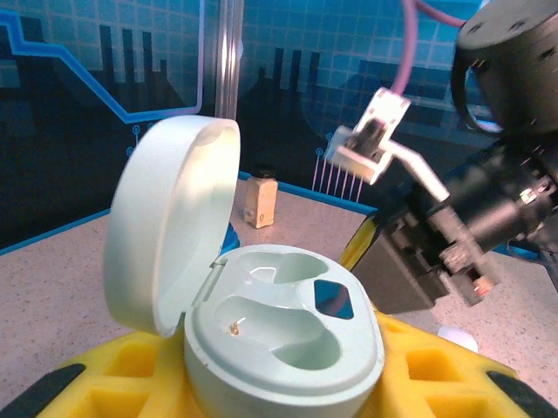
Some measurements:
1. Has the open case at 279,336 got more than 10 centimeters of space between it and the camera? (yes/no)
no
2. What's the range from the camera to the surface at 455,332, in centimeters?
The depth is 36.9 centimeters.
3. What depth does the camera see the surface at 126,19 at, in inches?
Depth: 22.0 inches.
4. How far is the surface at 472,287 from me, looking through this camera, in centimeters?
Looks like 19.3 centimeters.
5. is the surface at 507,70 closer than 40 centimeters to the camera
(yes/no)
yes
